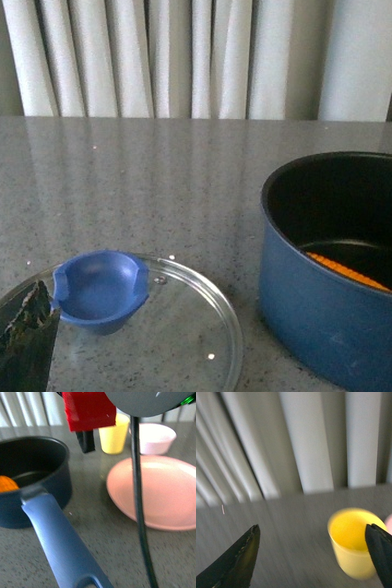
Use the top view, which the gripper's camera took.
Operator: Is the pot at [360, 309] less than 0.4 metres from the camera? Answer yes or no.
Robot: yes
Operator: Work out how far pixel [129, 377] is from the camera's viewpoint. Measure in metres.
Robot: roughly 0.259 metres
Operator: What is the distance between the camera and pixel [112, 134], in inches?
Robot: roughly 23.9 inches
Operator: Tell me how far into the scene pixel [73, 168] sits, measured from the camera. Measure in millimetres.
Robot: roughly 513 millimetres
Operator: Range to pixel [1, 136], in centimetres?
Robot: roughly 59.8 centimetres
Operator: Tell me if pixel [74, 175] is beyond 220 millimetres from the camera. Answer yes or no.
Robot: yes
